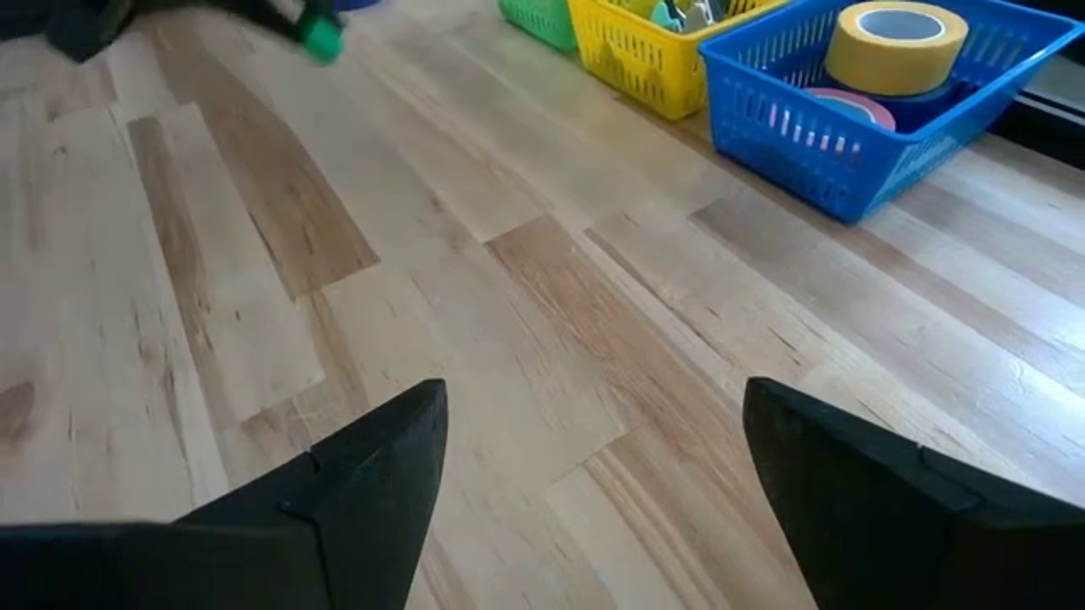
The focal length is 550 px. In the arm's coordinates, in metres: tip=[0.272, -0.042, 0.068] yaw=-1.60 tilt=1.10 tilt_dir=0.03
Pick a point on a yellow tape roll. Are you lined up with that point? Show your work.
Yellow tape roll: pixel (899, 39)
Where the gripper would land if lowered straight down: (613, 542)
Offset right in the picture ≈ 0.157 m
Offset up in the picture ≈ 0.218 m
Picture right, in the arm's axes = (cos(yaw), sin(yaw)) = (cos(-1.60), sin(-1.60)) = (-0.029, -1.000)
Picture up, in the arm's axes = (-sin(yaw), cos(yaw)) = (1.000, -0.029)
Move = offset right × picture right + offset up × picture up = 0.157 × (-0.029, -1.000) + 0.218 × (1.000, -0.029) = (0.213, -0.163) m
New position = tip + move = (0.272, -0.042) + (0.213, -0.163) = (0.485, -0.205) m
Distance to move = √(0.213² + (-0.163)²) = 0.268 m
Lined up (within 0.02 m)? 0.268 ≥ 0.02, so no
